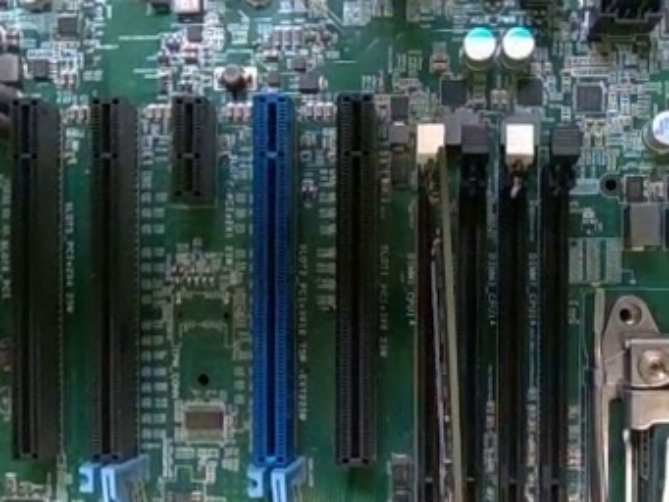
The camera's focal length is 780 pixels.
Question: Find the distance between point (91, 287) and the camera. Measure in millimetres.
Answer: 203 mm

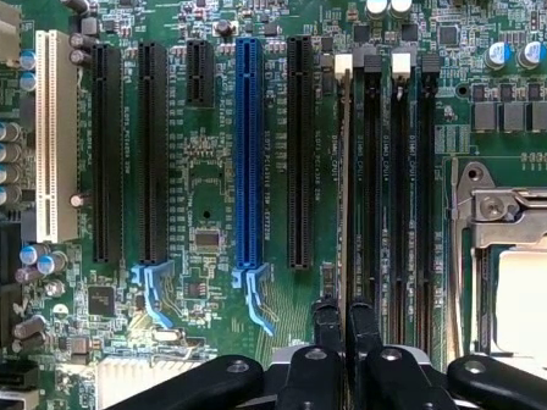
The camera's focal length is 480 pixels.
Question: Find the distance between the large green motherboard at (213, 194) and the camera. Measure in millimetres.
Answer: 202 mm

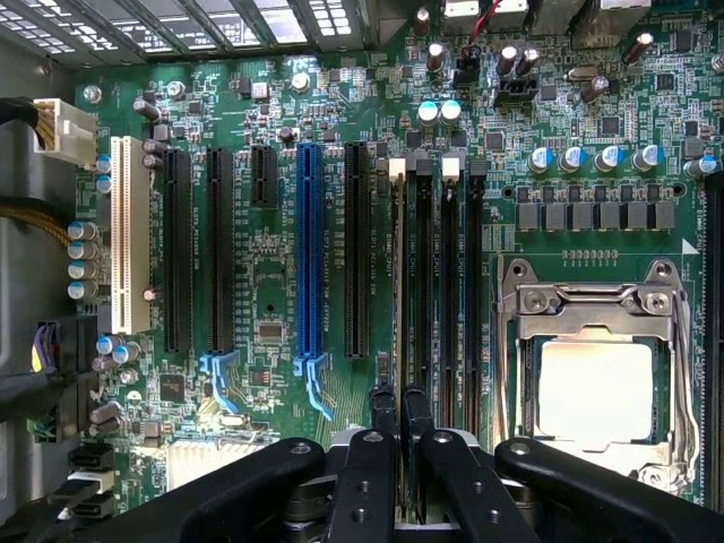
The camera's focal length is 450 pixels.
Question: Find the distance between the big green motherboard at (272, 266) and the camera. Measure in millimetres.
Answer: 199 mm

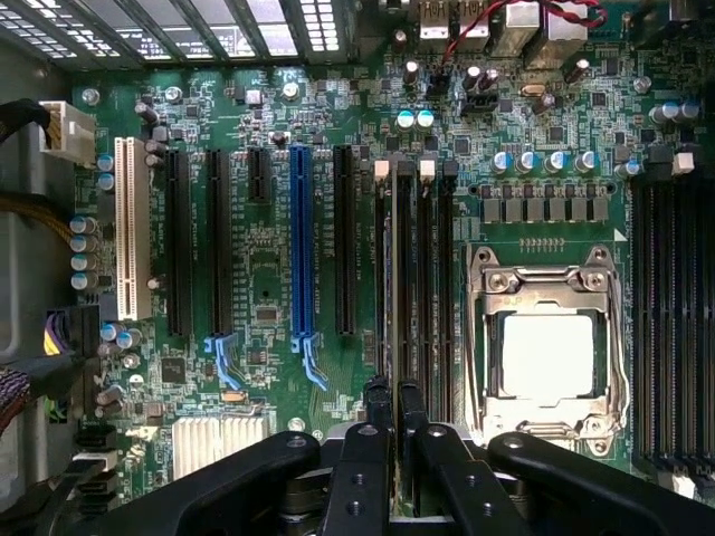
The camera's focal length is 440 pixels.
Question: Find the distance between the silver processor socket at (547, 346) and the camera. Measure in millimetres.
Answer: 208 mm

